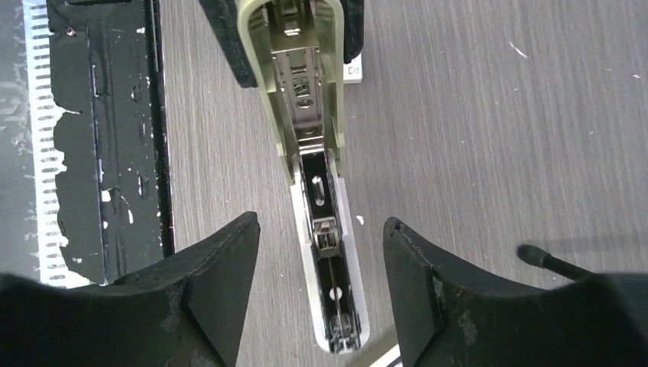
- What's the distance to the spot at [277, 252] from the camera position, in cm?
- 33.3 cm
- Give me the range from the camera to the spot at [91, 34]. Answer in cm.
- 34.7 cm
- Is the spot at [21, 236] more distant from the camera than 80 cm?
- No
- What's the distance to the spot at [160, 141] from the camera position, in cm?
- 34.5 cm
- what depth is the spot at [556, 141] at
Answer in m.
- 0.336 m
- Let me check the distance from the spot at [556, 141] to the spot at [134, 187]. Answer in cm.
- 43.7 cm
